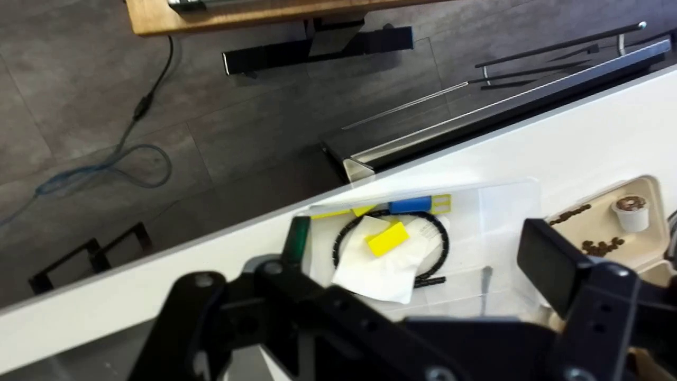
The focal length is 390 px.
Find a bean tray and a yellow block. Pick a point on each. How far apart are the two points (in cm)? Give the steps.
Bean tray: pixel (592, 226), depth ≈ 66.2 cm
Yellow block: pixel (389, 239), depth ≈ 58.7 cm
Gap across the image ≈ 35.4 cm
Depth gap = 66.2 - 58.7 = 7.5 cm
Total distance = √(gap across the image² + depth gap²) = √(35.4² + 7.5²) = 36.2 cm
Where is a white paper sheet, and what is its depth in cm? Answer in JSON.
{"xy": [377, 270], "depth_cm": 61.1}
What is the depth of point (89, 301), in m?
0.614
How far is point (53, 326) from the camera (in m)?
0.623
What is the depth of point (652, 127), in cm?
63.7
